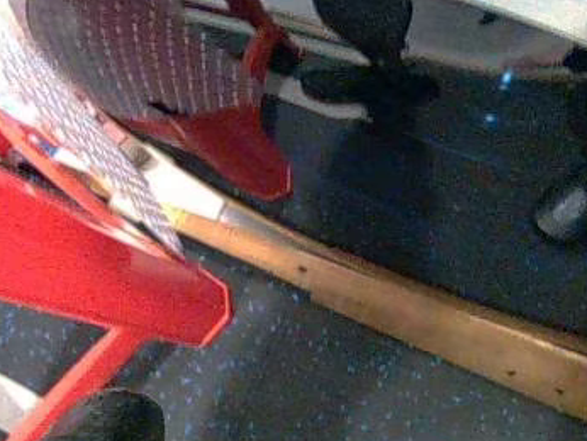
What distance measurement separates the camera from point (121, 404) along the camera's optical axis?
0.09 meters

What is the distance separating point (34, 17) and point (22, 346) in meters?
0.47

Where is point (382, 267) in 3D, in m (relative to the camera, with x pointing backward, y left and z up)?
(-0.587, -0.075, -0.040)

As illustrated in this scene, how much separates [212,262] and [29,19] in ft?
1.36

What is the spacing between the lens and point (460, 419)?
59.0 cm

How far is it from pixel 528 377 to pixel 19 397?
476mm

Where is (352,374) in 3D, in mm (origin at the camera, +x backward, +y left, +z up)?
(-619, -52, -137)

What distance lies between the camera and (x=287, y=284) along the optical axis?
67.0 cm

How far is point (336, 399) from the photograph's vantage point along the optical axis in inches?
24.13

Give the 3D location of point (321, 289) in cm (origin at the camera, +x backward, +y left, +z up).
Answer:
(-65.8, -2.6, -6.6)

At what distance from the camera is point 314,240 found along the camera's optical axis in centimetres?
59.6

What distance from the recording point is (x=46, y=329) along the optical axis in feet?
2.25

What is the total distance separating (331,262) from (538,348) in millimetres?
195

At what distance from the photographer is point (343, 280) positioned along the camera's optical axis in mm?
650

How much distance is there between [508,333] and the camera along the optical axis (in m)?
0.59

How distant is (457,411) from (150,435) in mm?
544

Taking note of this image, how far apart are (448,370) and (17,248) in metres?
0.39

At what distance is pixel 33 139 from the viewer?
0.56m
